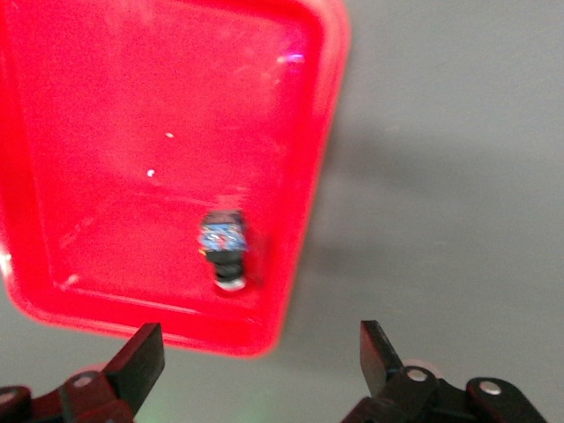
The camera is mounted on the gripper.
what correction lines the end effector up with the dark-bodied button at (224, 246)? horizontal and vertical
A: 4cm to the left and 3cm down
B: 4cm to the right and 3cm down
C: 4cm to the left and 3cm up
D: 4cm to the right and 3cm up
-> C
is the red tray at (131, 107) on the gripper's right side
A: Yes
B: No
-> B
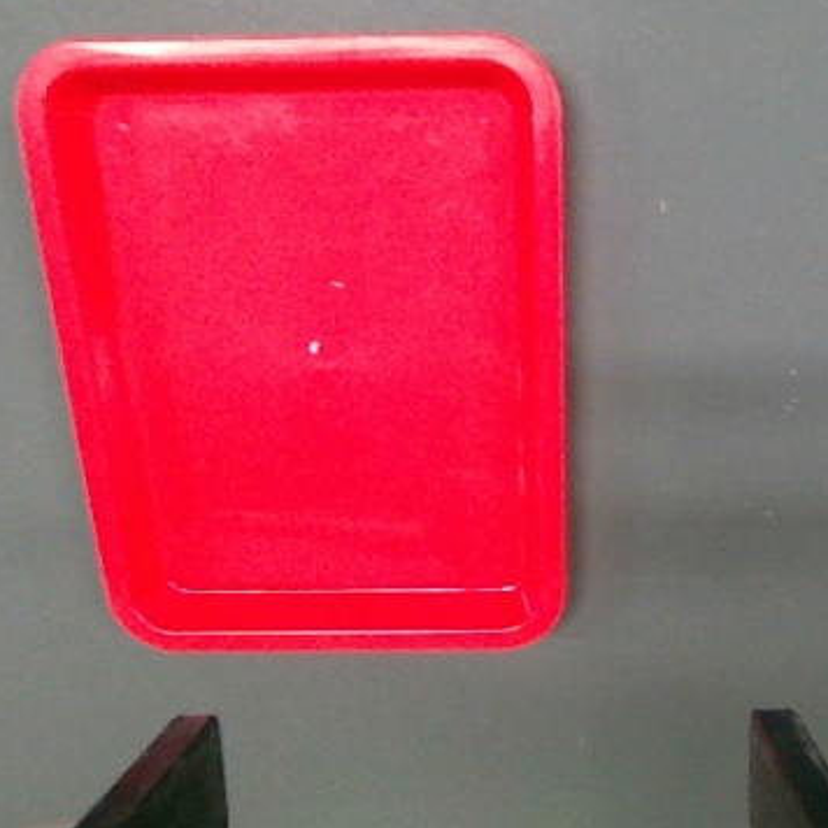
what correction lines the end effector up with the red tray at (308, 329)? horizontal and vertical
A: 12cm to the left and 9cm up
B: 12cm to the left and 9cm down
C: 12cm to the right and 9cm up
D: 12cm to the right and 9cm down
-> A
